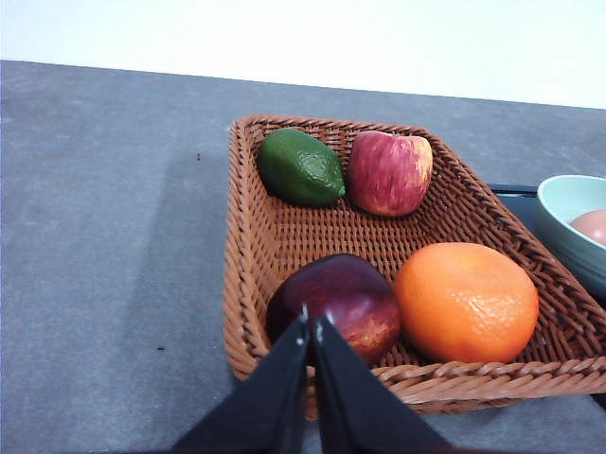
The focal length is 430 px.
Is the point at column 429, row 19 out past 1200 millimetres from the camera? Reply YES or NO. Answer: NO
What's the depth to the point at column 234, row 57? Reply in plain English. Answer: From the viewpoint of this photo, the point at column 234, row 57 is 661 millimetres away.
depth of the point at column 158, row 267 relative to the point at column 386, row 351, how much more
Reply in plain English. Answer: Along the optical axis, the point at column 158, row 267 lies beyond the point at column 386, row 351 by 92 millimetres.
What's the distance between the point at column 158, row 267 and the point at column 309, row 293? Reply in plain English. Answer: The direct distance between the point at column 158, row 267 and the point at column 309, row 293 works out to 148 millimetres.
Figure out whether the point at column 409, row 265 or the point at column 357, row 283 is nearer the camera. Reply in plain English. Answer: Checking the point at column 357, row 283 against the point at column 409, row 265, the one with less depth is the point at column 357, row 283.
Camera-to-point at column 309, row 293 range? Reply in plain English. Answer: The point at column 309, row 293 lies at roughly 205 millimetres from the camera.
